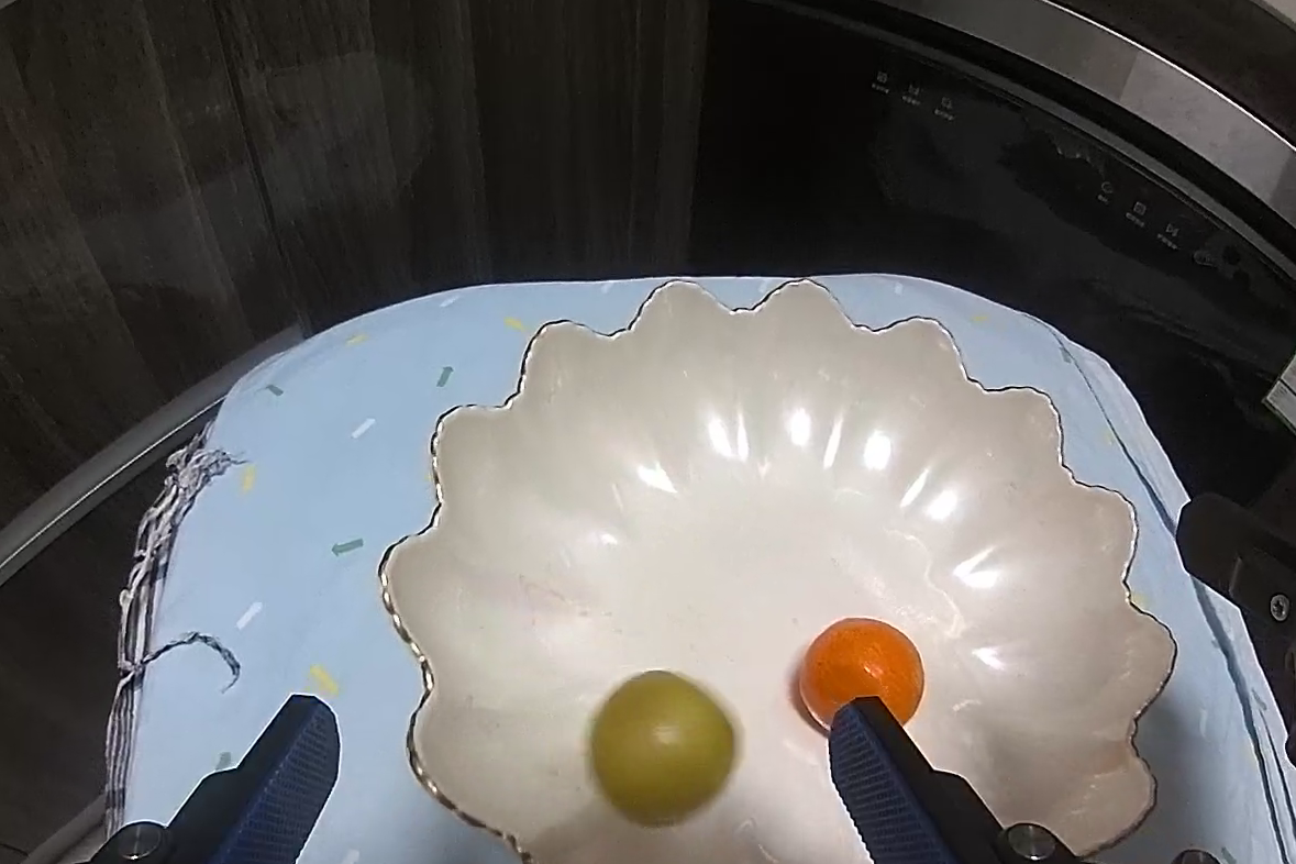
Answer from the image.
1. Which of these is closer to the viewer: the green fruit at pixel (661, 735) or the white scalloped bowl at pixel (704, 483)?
the green fruit
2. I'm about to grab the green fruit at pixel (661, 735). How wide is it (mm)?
46 mm
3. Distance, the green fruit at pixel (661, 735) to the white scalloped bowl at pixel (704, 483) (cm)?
13.3 cm
